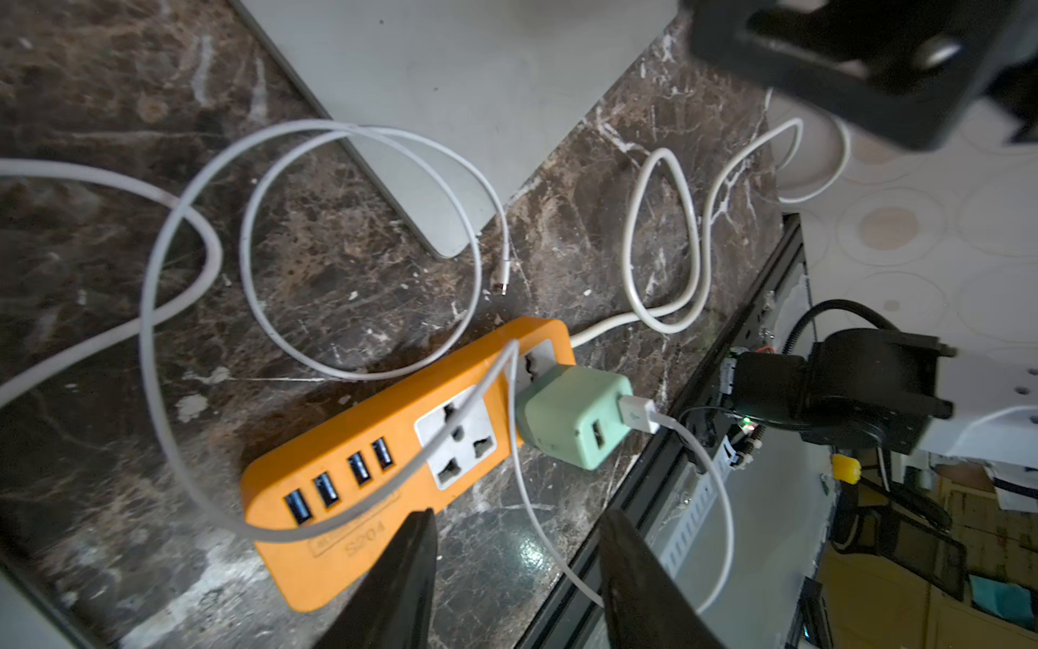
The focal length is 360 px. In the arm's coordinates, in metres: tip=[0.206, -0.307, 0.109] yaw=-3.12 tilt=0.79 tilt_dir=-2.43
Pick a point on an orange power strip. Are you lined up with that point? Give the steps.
Orange power strip: at (360, 444)
Spot straight below the gripper: (410, 454)
Offset right in the picture ~ -0.019 m
Offset up in the picture ~ 0.007 m
Picture right, in the arm's axes = (cos(yaw), sin(yaw)) = (cos(-3.12), sin(-3.12)) = (-1.000, -0.022)
Picture up, in the arm's axes = (-sin(yaw), cos(yaw)) = (0.022, -1.000)
Move = offset right * picture right + offset up * picture up = -0.019 * (-1.000, -0.022) + 0.007 * (0.022, -1.000) = (0.019, -0.007) m
New position = tip + move = (0.206, -0.307) + (0.019, -0.007) = (0.225, -0.314) m
Distance to move = sqrt(0.019**2 + (-0.007)**2) = 0.02025 m
Lined up (within 0.02 m)? 0.02025 >= 0.02, so no
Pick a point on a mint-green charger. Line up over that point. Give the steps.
Mint-green charger: at (572, 416)
Spot straight below the gripper: (410, 454)
Offset right in the picture ~ 0.054 m
Offset up in the picture ~ 0.014 m
Picture right, in the arm's axes = (cos(yaw), sin(yaw)) = (cos(-3.12), sin(-3.12)) = (-1.000, -0.022)
Picture up, in the arm's axes = (-sin(yaw), cos(yaw)) = (0.022, -1.000)
Move = offset right * picture right + offset up * picture up = 0.054 * (-1.000, -0.022) + 0.014 * (0.022, -1.000) = (-0.054, -0.015) m
New position = tip + move = (0.206, -0.307) + (-0.054, -0.015) = (0.152, -0.322) m
Distance to move = sqrt((-0.054)**2 + (-0.015)**2) = 0.056 m
Lined up to begin with (within 0.02 m)? 0.056 >= 0.02, so no
